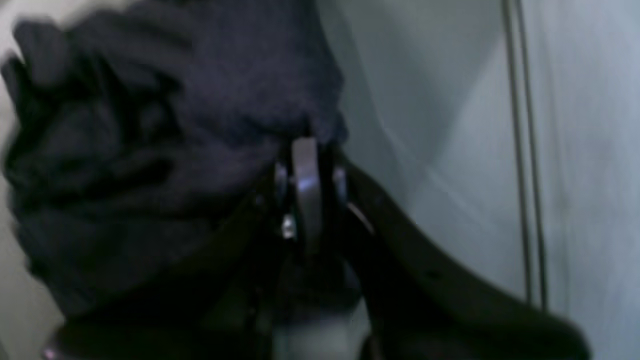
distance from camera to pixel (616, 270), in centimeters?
12.7 centimeters
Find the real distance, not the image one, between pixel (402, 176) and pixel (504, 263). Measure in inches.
2.7 inches
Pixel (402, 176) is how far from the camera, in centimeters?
16.0 centimeters
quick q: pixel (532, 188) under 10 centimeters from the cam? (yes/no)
no
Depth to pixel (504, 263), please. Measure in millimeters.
140 millimeters
